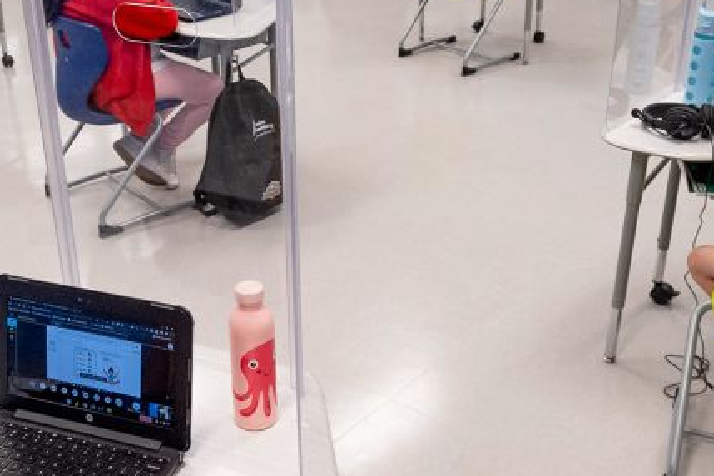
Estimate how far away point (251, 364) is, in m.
1.522
